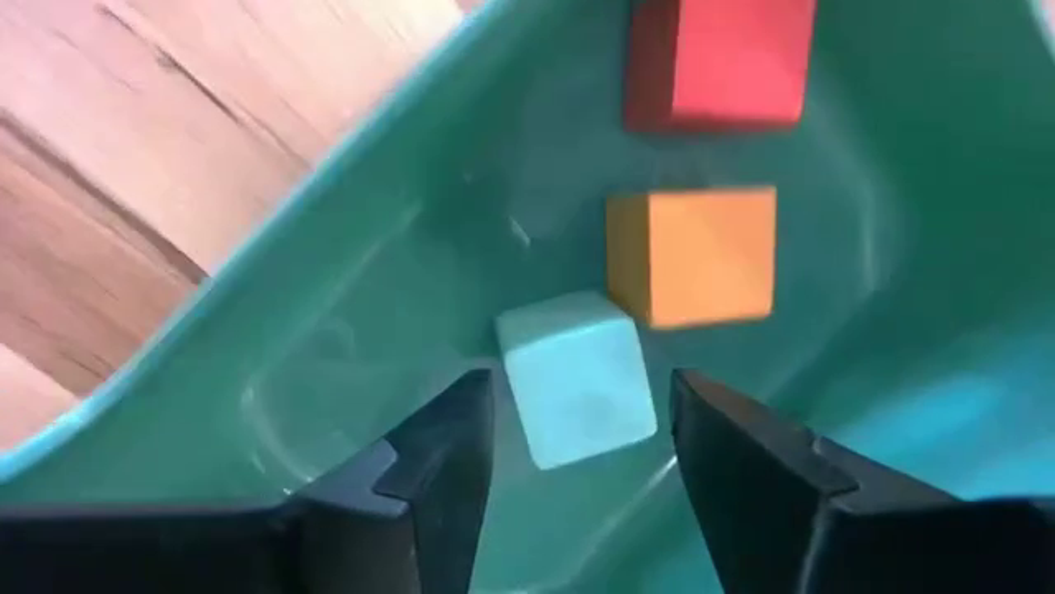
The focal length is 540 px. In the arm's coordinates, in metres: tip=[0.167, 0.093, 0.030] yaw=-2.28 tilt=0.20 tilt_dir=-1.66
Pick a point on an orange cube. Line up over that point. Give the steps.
Orange cube: at (693, 256)
Going straight down, the gripper lands at: (579, 371)
Error right in the picture: about 0.027 m
Error up in the picture: about 0.023 m
Picture right, in the arm's axes = (cos(yaw), sin(yaw)) = (cos(-2.28), sin(-2.28)) = (-0.651, -0.759)
Picture up, in the arm's axes = (-sin(yaw), cos(yaw)) = (0.759, -0.651)
Move = error right * picture right + error up * picture up = 0.027 * (-0.651, -0.759) + 0.023 * (0.759, -0.651) = (0.000, -0.035) m
New position = tip + move = (0.167, 0.093) + (0.000, -0.035) = (0.167, 0.058) m
Length of the move = sqrt(0.000^2 + (-0.035)^2) = 0.035 m
Lined up before moving (within 0.02 m)? 0.035 >= 0.02, so no
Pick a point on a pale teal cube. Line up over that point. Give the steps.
Pale teal cube: at (574, 401)
Going straight down, the gripper lands at: (579, 371)
Error right in the picture: about -0.001 m
Error up in the picture: about -0.008 m
Picture right, in the arm's axes = (cos(yaw), sin(yaw)) = (cos(-2.28), sin(-2.28)) = (-0.651, -0.759)
Picture up, in the arm's axes = (-sin(yaw), cos(yaw)) = (0.759, -0.651)
Move = error right * picture right + error up * picture up = -0.001 * (-0.651, -0.759) + (-0.008) * (0.759, -0.651) = (-0.005, 0.006) m
New position = tip + move = (0.167, 0.093) + (-0.005, 0.006) = (0.162, 0.099) m
Length of the move = sqrt((-0.005)^2 + 0.006^2) = 0.008 m
Lined up before moving (within 0.02 m)? 0.008 < 0.02, so yes
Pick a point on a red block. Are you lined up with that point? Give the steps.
Red block: at (717, 63)
Going straight down, the gripper lands at: (579, 371)
Error right in the picture: about 0.028 m
Error up in the picture: about 0.065 m
Picture right, in the arm's axes = (cos(yaw), sin(yaw)) = (cos(-2.28), sin(-2.28)) = (-0.651, -0.759)
Picture up, in the arm's axes = (-sin(yaw), cos(yaw)) = (0.759, -0.651)
Move = error right * picture right + error up * picture up = 0.028 * (-0.651, -0.759) + 0.065 * (0.759, -0.651) = (0.031, -0.064) m
New position = tip + move = (0.167, 0.093) + (0.031, -0.064) = (0.198, 0.029) m
Length of the move = sqrt(0.031^2 + (-0.064)^2) = 0.071 m
Lined up (within 0.02 m)? 0.071 >= 0.02, so no
